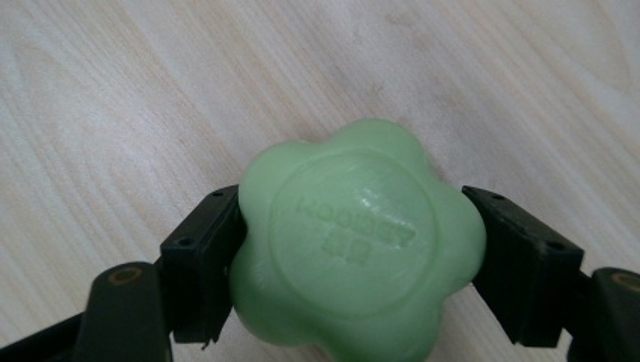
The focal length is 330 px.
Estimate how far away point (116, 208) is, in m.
0.118
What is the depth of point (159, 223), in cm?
11.8
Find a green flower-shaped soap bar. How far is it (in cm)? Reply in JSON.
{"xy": [363, 246], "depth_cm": 6.8}
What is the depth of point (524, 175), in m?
0.122
